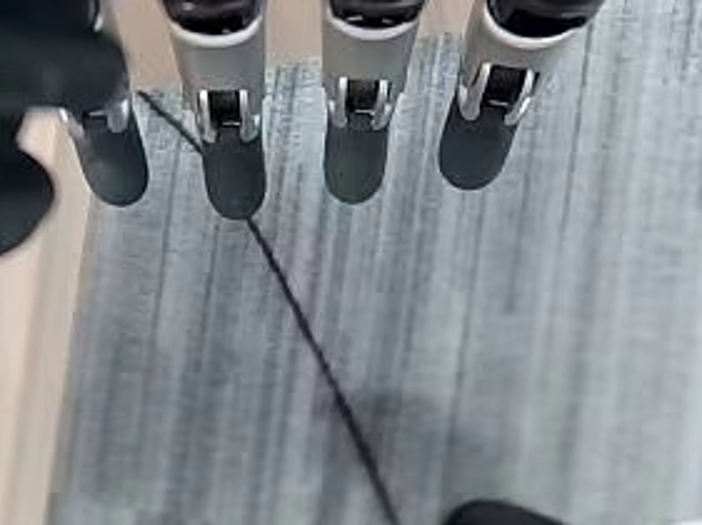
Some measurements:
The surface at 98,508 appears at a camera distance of 63.6 centimetres.
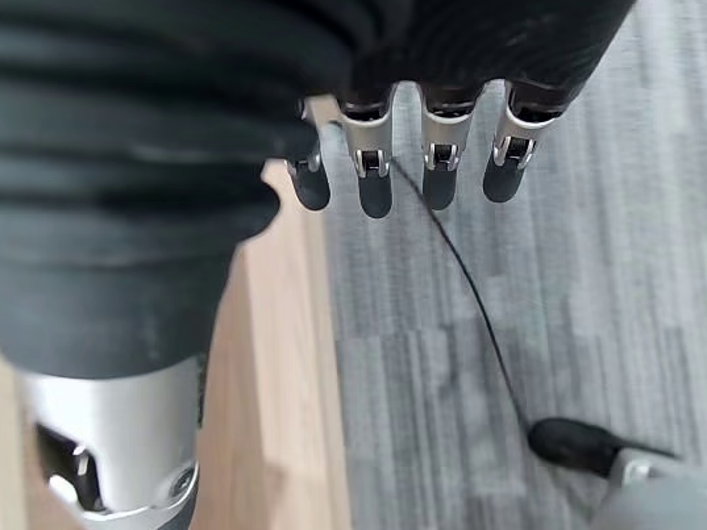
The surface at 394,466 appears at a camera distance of 63.1 centimetres.
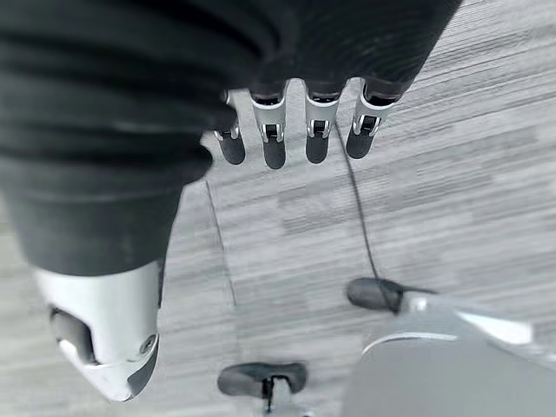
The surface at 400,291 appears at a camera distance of 56.1 centimetres.
